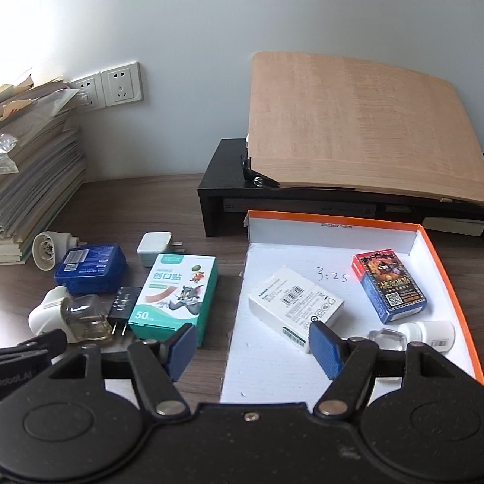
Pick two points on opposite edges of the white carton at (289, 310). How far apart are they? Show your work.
True span ≈ 6.1 cm
Endpoints: (275, 331), (311, 281)
Span in the image = sqrt((311 - 275)^2 + (331 - 281)^2) = 62 px
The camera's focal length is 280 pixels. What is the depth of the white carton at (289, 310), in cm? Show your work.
Depth = focal length * true span / span in the image = 280 * 6.1 / 62 = 27.5 cm
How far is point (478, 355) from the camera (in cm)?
22.0
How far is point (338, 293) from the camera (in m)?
0.295
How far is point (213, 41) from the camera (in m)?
0.365
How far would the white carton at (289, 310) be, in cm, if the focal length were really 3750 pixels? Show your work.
Depth = focal length * true span / span in the image = 3750 * 6.1 / 62 = 369.0 cm
